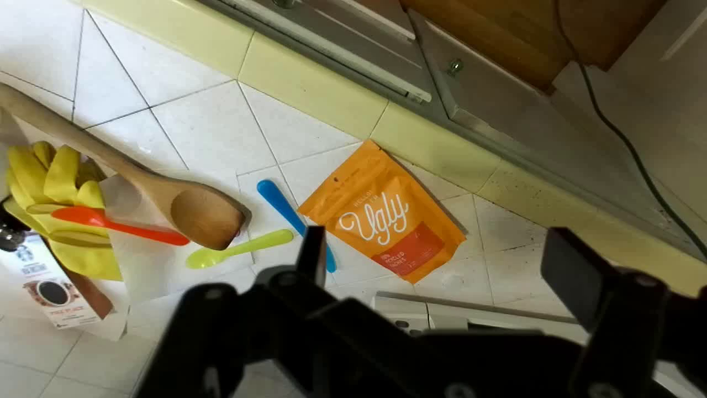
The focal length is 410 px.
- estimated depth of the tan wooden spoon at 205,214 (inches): 19.9
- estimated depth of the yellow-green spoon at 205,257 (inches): 22.0
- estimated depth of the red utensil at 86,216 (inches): 18.7
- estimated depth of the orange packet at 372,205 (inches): 19.3
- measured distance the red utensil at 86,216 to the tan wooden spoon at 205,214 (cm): 13.0
